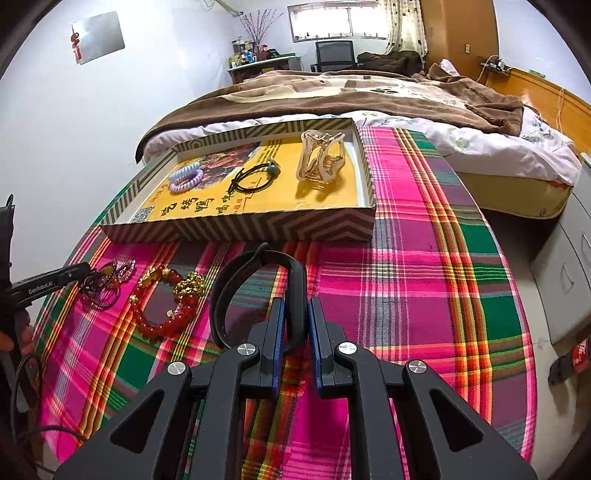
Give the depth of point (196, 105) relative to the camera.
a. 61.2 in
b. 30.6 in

b

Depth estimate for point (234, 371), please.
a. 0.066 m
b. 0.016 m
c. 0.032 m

a

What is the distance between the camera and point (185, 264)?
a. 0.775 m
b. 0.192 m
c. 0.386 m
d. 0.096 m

b

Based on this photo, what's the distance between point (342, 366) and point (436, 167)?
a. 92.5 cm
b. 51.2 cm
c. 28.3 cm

c

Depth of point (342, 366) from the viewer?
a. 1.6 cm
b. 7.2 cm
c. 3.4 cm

b

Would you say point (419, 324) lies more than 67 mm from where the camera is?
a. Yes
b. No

a

